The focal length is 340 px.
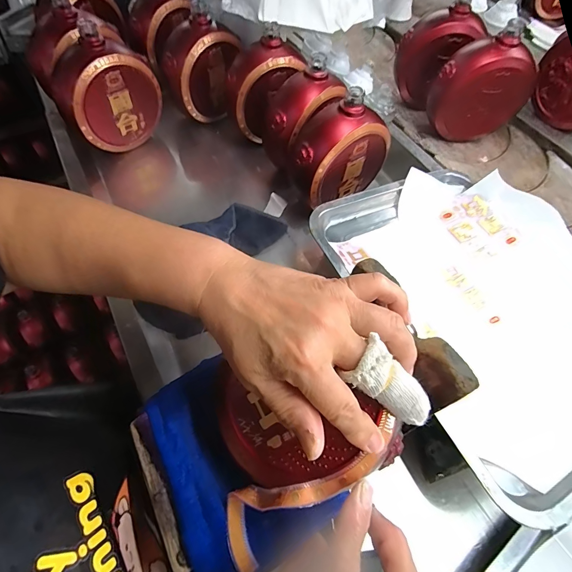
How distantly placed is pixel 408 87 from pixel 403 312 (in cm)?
50.5

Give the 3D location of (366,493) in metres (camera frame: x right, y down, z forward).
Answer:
(0.047, 0.122, 0.198)

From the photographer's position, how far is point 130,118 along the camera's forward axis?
49.5cm

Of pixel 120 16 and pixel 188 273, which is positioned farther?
pixel 120 16

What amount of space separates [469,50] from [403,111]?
0.129 metres

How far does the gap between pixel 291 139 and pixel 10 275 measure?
334 millimetres

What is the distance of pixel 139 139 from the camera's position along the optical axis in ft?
1.739

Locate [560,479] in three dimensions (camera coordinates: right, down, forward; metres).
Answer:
(0.222, 0.156, 0.273)

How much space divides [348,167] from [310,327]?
29.8 centimetres

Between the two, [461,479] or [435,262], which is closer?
[461,479]

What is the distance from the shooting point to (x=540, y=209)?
413 mm

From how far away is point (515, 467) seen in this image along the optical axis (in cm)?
28.2

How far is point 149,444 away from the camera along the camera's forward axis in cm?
27.1

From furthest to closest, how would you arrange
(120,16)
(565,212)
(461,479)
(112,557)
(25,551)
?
(120,16), (565,212), (461,479), (112,557), (25,551)

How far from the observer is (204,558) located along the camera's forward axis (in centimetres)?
23.6

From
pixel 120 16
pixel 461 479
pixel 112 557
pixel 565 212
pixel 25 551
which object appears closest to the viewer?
pixel 25 551

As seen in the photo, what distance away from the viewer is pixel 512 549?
10.94 inches

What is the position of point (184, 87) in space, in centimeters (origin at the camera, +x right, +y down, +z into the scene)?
(-15.2, -29.8, 50.6)

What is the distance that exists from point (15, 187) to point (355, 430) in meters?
0.290

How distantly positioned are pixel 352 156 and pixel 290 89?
0.126m

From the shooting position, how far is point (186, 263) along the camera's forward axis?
216mm

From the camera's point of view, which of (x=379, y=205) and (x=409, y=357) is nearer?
(x=409, y=357)

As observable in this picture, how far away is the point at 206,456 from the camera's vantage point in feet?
0.864
